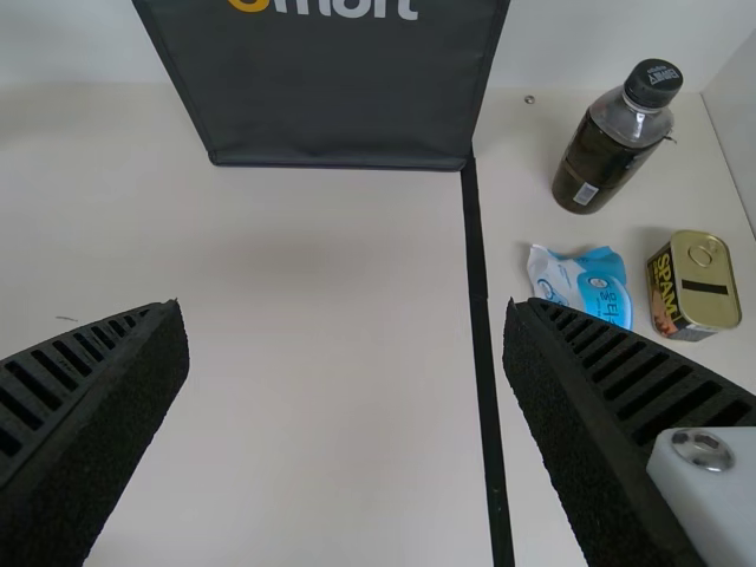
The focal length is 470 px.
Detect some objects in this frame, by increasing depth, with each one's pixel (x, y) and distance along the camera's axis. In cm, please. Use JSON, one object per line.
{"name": "dark plastic bottle", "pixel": [624, 126], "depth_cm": 40.2}
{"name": "blue white plastic packet", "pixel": [593, 282], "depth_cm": 41.3}
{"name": "spam can", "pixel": [693, 295], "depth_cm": 42.3}
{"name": "black fabric bin", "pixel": [391, 84], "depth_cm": 43.2}

